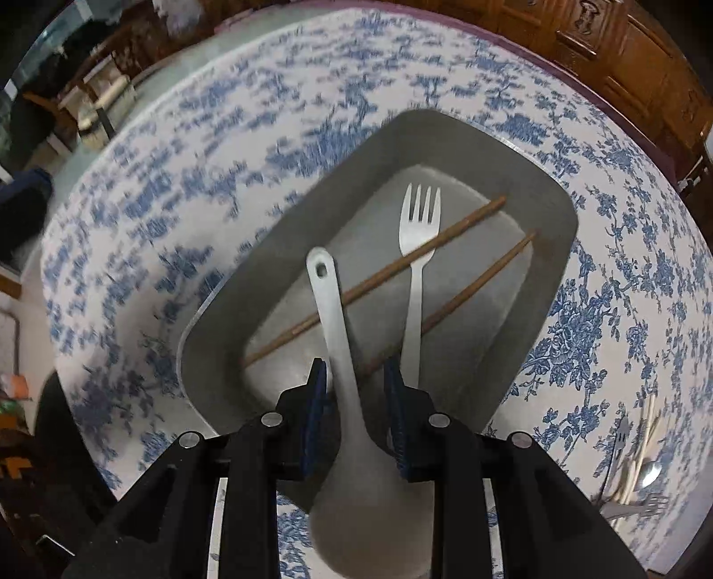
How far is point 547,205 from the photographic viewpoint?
130mm

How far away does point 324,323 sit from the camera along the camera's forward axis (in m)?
0.148

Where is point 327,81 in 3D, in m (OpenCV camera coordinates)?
(-0.030, -0.244, 0.232)

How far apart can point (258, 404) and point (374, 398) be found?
67 millimetres

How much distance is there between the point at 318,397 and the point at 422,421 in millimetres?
40

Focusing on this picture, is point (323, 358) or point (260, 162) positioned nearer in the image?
point (323, 358)

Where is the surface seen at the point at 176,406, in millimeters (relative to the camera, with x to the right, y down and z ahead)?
(-120, 72, 146)

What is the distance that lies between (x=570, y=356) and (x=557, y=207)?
0.099 metres

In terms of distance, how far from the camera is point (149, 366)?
155 mm

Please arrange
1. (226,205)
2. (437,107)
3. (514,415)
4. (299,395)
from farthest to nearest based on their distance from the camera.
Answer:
(437,107) → (226,205) → (514,415) → (299,395)

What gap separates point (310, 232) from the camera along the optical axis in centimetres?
14.4

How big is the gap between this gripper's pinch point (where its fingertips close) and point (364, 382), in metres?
0.019

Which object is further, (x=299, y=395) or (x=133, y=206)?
(x=133, y=206)

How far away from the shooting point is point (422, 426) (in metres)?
0.077

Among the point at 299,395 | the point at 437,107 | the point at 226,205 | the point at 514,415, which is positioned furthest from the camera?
the point at 437,107

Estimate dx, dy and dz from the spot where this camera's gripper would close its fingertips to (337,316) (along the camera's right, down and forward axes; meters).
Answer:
(-0.010, -0.028, 0.019)

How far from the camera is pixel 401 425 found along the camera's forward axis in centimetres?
7.9

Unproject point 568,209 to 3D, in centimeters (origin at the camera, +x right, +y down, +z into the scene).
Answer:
(12.2, -5.2, 11.5)

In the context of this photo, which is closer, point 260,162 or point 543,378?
point 543,378

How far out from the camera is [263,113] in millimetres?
221

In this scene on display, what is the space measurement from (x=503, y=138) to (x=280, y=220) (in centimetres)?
22.3

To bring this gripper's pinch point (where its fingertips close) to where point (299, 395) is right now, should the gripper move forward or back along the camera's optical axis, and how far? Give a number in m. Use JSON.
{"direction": "back", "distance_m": 0.037}

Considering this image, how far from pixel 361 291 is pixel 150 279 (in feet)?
0.550

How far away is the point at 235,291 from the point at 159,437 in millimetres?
132

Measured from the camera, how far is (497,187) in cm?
15.5

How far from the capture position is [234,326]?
134 millimetres

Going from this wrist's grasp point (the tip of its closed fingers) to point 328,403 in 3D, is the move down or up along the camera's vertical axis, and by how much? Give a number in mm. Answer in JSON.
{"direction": "down", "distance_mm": 20}
